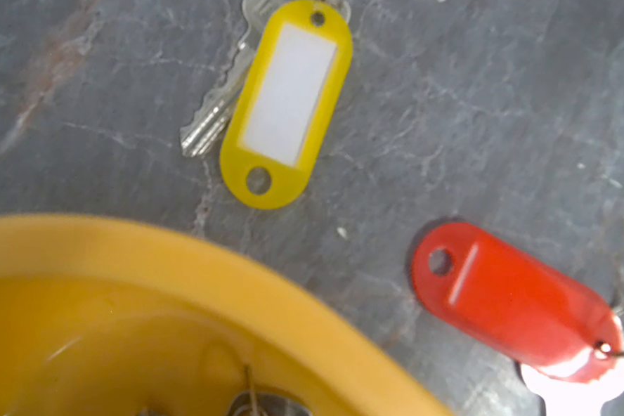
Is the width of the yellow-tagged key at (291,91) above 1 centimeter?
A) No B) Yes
B) Yes
